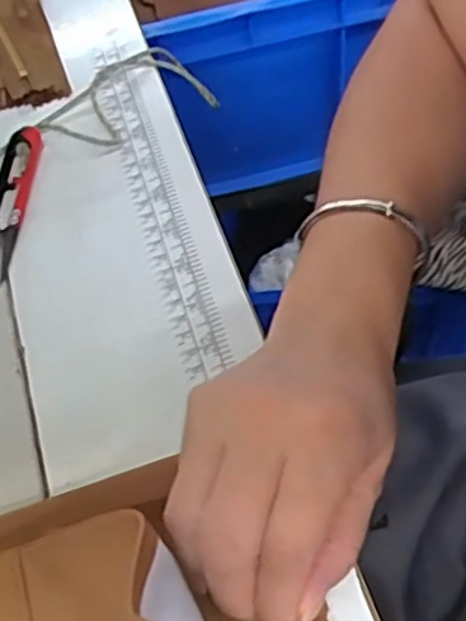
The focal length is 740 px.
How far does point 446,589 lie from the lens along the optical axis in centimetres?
45.2

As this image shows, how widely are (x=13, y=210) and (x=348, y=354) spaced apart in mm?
214

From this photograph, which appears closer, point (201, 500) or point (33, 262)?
point (201, 500)

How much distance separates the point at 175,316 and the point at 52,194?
10.8 cm

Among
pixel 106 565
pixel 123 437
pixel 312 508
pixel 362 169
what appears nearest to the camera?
pixel 312 508

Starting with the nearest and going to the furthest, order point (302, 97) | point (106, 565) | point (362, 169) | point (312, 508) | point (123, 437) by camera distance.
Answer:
point (312, 508) → point (106, 565) → point (123, 437) → point (362, 169) → point (302, 97)

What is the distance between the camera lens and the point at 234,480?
24.2 cm

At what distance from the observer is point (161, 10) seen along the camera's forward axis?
64.6cm

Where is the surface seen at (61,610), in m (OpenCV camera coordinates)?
(-0.065, 0.113, 0.276)

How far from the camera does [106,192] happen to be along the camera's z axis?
0.410m

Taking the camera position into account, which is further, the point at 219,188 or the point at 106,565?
the point at 219,188

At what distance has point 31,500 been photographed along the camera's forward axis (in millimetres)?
314

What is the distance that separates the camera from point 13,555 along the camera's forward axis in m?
0.286

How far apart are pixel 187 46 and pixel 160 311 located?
325 mm

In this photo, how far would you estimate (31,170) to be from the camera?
1.378 ft

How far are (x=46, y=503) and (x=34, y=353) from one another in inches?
3.13

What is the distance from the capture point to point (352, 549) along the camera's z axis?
0.259 m

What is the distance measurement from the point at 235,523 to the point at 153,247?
0.605 feet

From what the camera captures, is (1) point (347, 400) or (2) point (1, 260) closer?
(1) point (347, 400)

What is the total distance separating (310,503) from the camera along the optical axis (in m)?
0.239

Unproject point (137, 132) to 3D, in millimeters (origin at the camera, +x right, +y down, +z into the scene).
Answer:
(-54, -101, 434)

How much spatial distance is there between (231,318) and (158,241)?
63 mm

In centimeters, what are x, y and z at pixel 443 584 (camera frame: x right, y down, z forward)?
(13.1, 17.1, 45.2)
